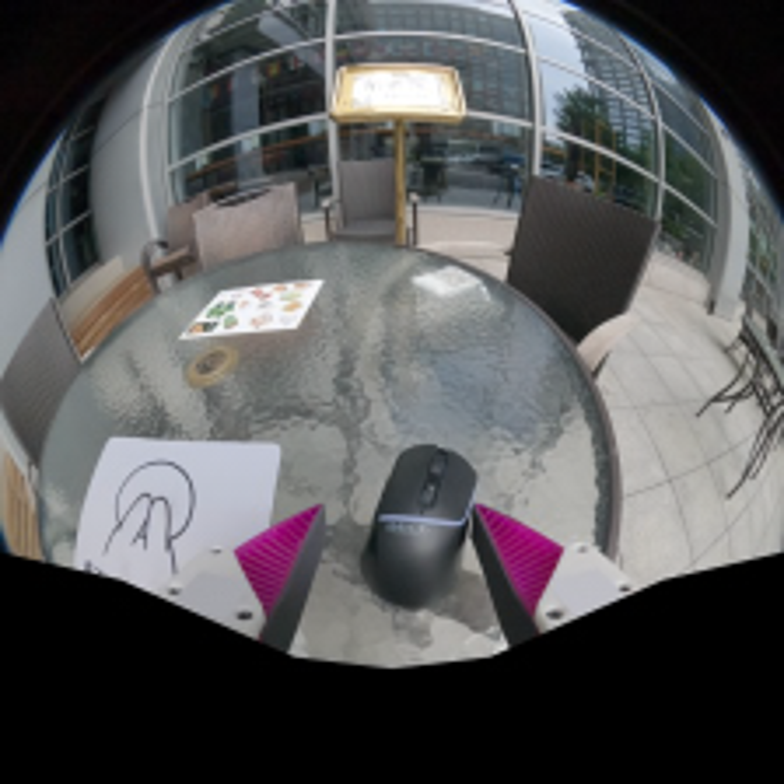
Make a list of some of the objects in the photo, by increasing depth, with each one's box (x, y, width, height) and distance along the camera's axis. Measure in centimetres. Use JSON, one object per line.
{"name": "sticker sheet", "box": [182, 280, 140, 60], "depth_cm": 43.6}
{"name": "dark wicker chair", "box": [508, 178, 150, 165], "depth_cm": 77.9}
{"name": "dark wicker chair", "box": [192, 182, 112, 88], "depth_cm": 107.8}
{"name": "dark wicker chair", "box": [322, 158, 94, 87], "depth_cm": 201.6}
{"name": "dark wicker chair", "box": [140, 192, 70, 98], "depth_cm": 214.8}
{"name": "black metal chair", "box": [490, 164, 32, 42], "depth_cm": 221.9}
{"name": "black metal chair", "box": [420, 158, 28, 45], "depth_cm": 228.3}

